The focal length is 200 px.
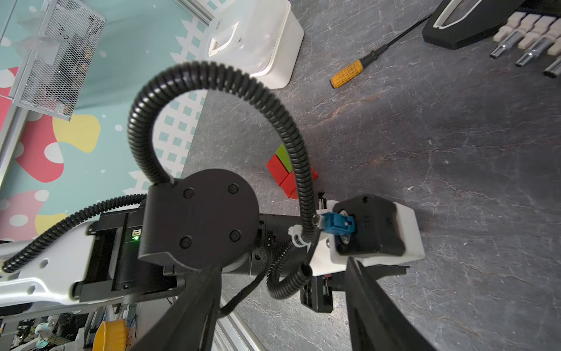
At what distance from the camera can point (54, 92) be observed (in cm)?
46.0

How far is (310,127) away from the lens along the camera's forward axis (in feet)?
1.27

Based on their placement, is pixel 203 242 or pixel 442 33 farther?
pixel 442 33

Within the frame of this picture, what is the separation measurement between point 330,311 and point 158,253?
14.7 centimetres

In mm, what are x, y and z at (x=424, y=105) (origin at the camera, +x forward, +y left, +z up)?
(266, -201, 81)

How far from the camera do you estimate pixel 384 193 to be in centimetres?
27.2

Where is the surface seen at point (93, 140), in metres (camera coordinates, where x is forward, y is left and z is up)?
(0.611, 0.568, 0.084)

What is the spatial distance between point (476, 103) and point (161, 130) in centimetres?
82.9

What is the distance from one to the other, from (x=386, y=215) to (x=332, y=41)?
399mm

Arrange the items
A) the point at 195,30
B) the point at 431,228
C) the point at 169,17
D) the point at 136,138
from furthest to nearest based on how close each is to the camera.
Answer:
1. the point at 195,30
2. the point at 169,17
3. the point at 431,228
4. the point at 136,138

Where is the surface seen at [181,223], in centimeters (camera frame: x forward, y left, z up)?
(12.0, 5.8, -3.1)

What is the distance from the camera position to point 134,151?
0.317 ft

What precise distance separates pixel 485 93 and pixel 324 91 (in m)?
0.22

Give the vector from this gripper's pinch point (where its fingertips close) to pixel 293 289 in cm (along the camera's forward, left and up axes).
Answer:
(3.4, -1.1, -2.2)

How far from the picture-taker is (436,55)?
27.0 cm

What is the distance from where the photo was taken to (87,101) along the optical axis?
0.59 meters

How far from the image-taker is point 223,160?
1.903ft

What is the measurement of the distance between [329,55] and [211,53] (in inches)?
11.31

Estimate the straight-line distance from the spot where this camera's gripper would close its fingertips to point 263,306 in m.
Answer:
0.32

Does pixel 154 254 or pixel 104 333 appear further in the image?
pixel 104 333

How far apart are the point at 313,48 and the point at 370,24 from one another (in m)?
0.12

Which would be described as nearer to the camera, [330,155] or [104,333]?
[330,155]

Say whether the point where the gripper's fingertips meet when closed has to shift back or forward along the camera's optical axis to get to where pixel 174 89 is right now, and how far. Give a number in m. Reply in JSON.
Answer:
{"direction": "back", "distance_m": 0.017}

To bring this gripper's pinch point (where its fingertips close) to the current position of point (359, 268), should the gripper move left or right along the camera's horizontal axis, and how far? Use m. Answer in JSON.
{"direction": "right", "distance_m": 0.036}

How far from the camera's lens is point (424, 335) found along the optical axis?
0.701 feet

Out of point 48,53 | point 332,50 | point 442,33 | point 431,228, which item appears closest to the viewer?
point 431,228

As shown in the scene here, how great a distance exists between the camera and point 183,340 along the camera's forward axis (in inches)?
2.57
